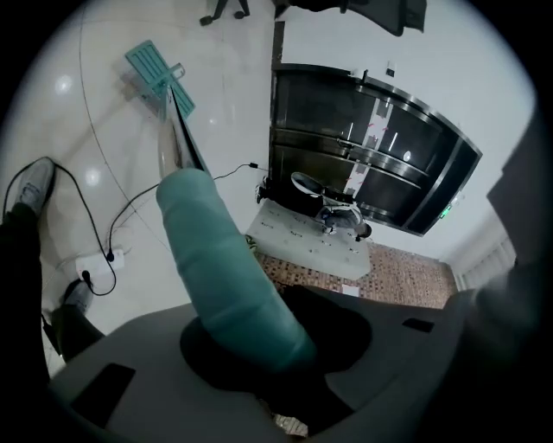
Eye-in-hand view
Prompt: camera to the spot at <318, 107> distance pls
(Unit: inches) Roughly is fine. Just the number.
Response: 50

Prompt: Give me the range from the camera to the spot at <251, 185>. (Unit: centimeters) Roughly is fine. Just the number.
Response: 151

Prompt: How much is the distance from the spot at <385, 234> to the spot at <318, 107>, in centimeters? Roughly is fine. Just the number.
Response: 250

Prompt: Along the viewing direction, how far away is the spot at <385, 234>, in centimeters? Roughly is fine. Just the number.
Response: 214

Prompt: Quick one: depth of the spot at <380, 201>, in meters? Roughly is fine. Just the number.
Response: 1.91

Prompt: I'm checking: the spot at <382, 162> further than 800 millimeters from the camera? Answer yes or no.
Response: yes

